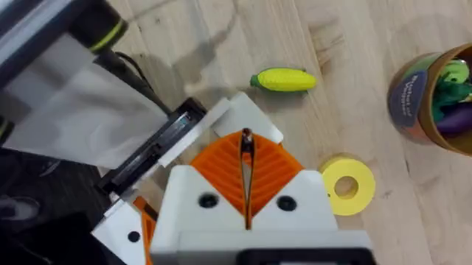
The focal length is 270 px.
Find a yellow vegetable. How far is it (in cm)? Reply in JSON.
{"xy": [279, 79], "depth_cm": 36.1}
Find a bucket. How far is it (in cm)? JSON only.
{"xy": [411, 87], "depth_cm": 34.1}
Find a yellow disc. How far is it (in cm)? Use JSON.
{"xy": [349, 202], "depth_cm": 40.6}
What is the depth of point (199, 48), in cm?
38.3
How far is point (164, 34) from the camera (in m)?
0.378
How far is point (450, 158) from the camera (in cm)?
42.1
